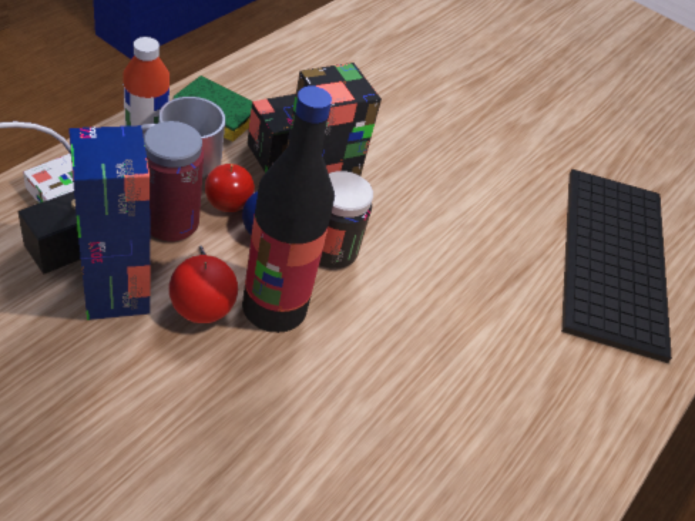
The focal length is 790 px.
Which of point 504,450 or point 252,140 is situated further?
point 252,140

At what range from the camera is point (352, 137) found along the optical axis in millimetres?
921

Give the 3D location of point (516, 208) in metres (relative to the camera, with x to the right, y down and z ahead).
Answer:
(0.231, -0.072, 1.101)

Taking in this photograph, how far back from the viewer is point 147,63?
958 mm

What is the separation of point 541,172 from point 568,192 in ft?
0.17

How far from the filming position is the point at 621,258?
3.453 ft

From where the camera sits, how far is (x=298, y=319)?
887 millimetres

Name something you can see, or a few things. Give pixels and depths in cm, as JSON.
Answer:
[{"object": "keyboard", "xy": [615, 266], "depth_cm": 104.0}, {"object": "jar", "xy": [346, 219], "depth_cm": 90.0}, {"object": "bottle", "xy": [291, 222], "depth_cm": 75.5}]

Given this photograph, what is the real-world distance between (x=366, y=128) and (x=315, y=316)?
8.90 inches

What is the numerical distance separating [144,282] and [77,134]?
0.17 metres

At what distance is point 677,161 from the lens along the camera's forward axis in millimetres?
1241

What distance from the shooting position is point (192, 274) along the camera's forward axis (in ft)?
2.73

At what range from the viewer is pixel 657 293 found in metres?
1.02

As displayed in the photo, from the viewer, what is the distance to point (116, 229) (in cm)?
75.7

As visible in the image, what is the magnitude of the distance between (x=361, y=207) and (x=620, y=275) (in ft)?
1.20

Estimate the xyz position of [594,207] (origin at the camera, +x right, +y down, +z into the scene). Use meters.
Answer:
(0.339, -0.074, 1.107)
